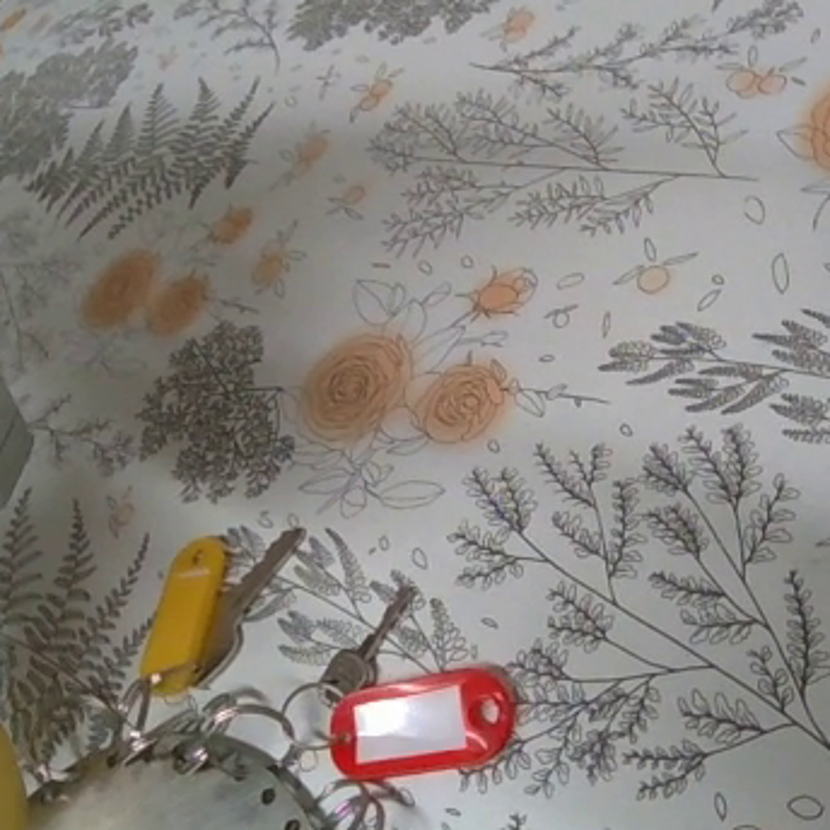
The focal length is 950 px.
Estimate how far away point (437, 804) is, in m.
0.216
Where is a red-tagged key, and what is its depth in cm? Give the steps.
Position in the image: (449, 717)
Opposite edges: (417, 680), (429, 771)
Size in pixels = sqrt((429 - 417)^2 + (771 - 680)^2) = 92 px
True size ≈ 2.1 cm
Distance = focal length * true size / size in pixels = 950 * 2.1 / 92 = 21.7 cm
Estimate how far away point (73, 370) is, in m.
0.376
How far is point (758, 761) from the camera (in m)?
0.191
